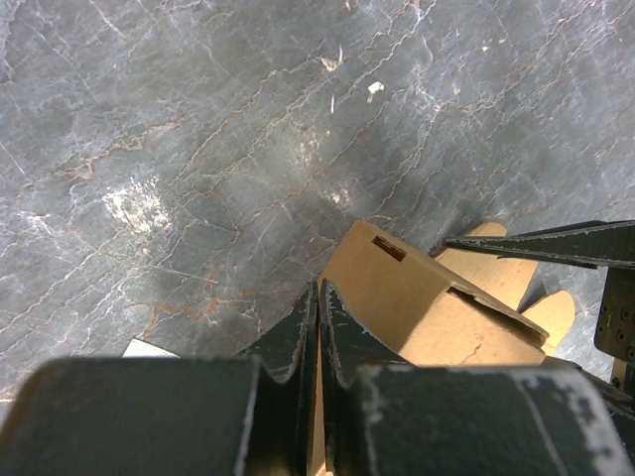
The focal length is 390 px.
Between the spot at x=608, y=120 and the spot at x=251, y=209, the one lying at greater depth is the spot at x=608, y=120.
The direct distance between the spot at x=95, y=193 and the spot at x=265, y=341 works out to 12.1 cm.
Seen from the camera, of the spot at x=499, y=402 and the spot at x=265, y=341 the further one is the spot at x=265, y=341.
